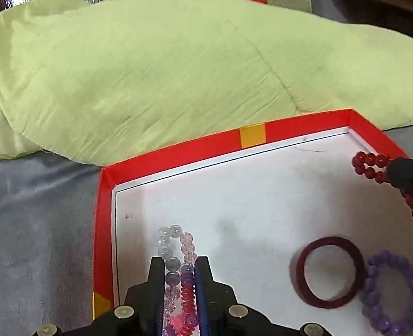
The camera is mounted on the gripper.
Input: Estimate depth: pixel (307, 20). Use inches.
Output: Estimated at 9.4 inches.
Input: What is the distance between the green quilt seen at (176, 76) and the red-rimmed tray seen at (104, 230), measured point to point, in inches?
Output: They're about 5.6 inches apart.
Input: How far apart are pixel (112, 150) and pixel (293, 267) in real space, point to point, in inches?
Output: Estimated: 7.5 inches.
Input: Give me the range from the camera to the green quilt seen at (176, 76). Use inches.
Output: Roughly 8.3 inches from the viewpoint.
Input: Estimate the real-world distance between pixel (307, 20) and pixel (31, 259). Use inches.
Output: They're about 15.3 inches apart.
